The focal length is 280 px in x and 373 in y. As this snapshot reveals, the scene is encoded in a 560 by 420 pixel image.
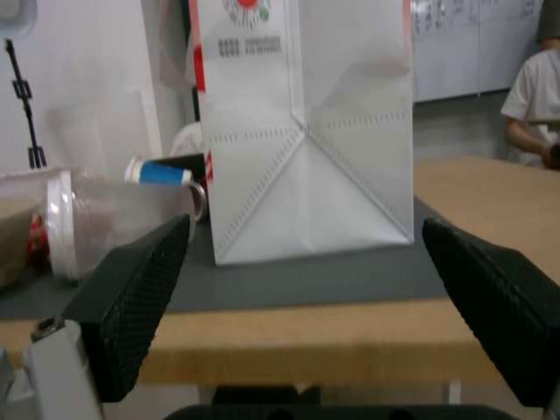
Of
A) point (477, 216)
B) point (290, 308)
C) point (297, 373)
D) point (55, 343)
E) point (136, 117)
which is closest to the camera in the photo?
point (55, 343)

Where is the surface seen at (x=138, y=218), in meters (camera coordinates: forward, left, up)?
(0.330, 0.166, -0.006)

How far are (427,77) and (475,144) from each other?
828 mm

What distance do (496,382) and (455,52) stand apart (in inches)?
106.72

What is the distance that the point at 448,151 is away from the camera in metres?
2.707

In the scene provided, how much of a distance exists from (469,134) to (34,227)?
3230 millimetres

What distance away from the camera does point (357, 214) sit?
281 mm

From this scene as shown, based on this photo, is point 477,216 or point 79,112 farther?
point 79,112

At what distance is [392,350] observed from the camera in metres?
0.169

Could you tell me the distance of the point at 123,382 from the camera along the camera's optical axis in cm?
7.6

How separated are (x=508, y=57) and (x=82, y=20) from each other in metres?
2.835

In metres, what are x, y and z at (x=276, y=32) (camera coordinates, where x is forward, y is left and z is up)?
(0.261, 0.005, 0.124)

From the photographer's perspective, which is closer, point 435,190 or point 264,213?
point 264,213

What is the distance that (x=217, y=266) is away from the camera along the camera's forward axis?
0.311m

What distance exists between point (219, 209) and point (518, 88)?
1.910 metres

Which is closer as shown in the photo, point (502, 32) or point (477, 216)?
point (477, 216)

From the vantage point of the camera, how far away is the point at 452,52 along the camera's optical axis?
2.297 m

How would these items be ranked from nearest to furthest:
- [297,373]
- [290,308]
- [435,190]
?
[297,373], [290,308], [435,190]

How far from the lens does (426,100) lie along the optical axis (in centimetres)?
238.9

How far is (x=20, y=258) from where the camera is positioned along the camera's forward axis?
320 mm

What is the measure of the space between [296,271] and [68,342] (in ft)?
0.729

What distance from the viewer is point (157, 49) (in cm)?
86.7

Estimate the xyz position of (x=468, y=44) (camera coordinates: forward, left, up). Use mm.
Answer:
(2270, -1507, 1014)
